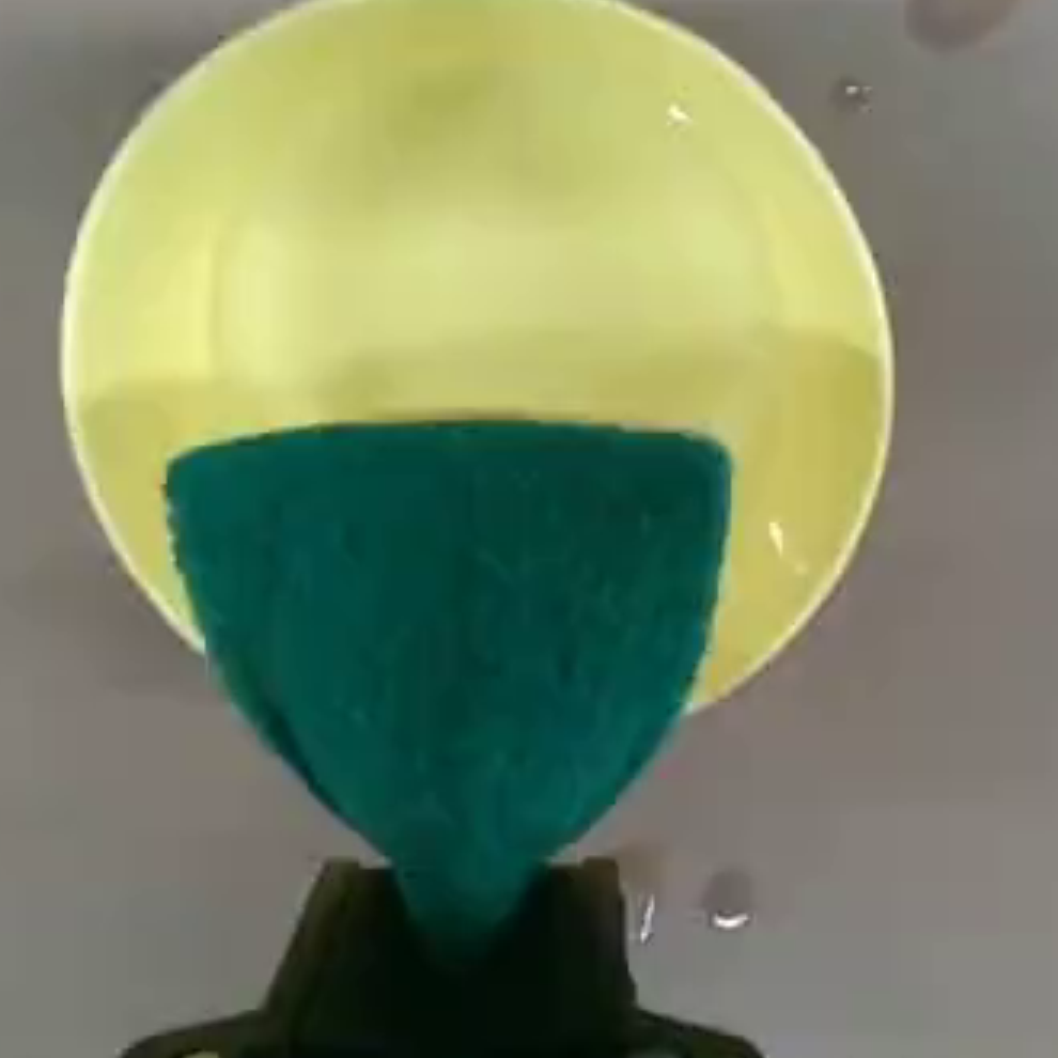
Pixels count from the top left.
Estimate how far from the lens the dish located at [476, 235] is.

approx. 20.8 centimeters

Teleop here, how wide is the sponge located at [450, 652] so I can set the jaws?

approx. 4.9 centimeters

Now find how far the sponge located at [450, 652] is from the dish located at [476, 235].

approx. 10.3 centimeters

